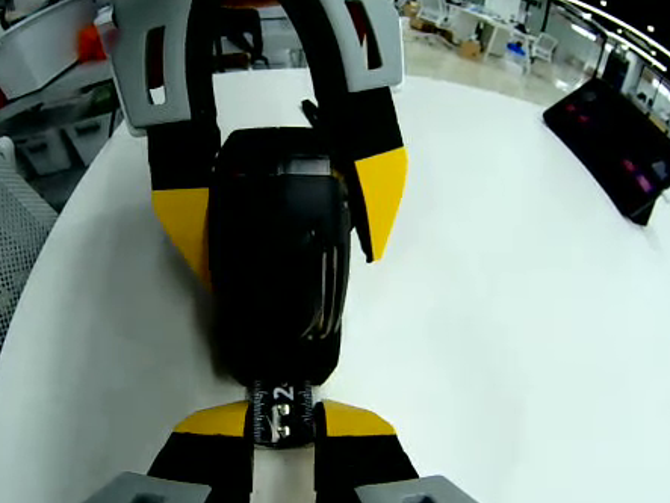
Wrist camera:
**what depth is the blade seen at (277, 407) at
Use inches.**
Roughly 4.3 in.

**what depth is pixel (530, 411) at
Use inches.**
Roughly 5.3 in.

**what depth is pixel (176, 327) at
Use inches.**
Roughly 5.8 in.

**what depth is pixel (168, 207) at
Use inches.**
Roughly 4.2 in.

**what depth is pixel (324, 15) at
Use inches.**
Roughly 3.4 in.

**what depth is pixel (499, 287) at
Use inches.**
Roughly 7.2 in.

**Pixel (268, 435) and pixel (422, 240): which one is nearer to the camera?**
Pixel (268, 435).

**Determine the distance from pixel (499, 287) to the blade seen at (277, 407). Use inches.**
Roughly 5.9 in.

